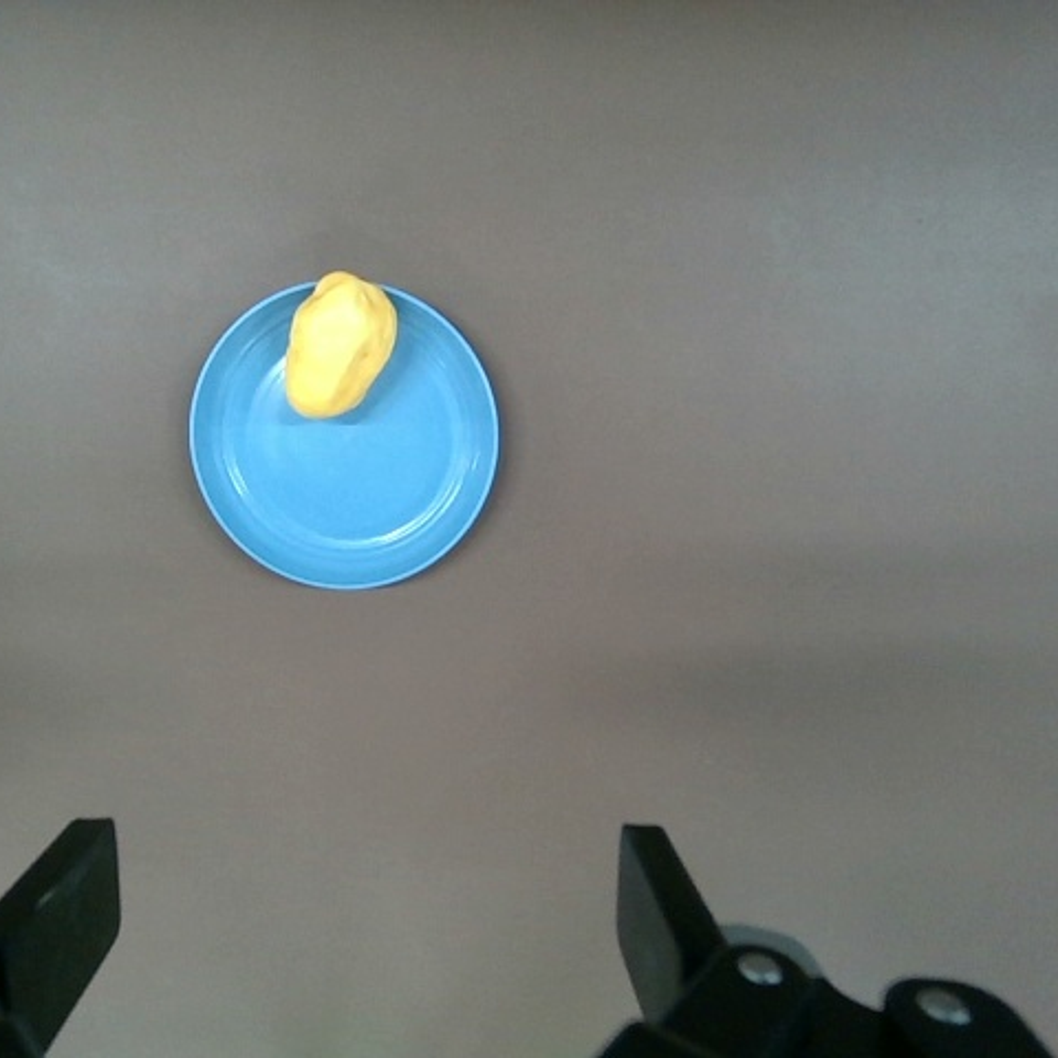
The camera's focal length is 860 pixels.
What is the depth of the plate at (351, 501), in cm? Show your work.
True size ≈ 20.0 cm
Opposite edges: (190, 437), (497, 437)
Size in the image = 497 - 190 = 307 px
Distance from the camera = focal length × true size / size in the image = 860 × 20.0 / 307 = 56.0 cm
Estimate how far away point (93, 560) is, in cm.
59.5
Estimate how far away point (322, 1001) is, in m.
0.648
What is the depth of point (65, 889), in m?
0.128
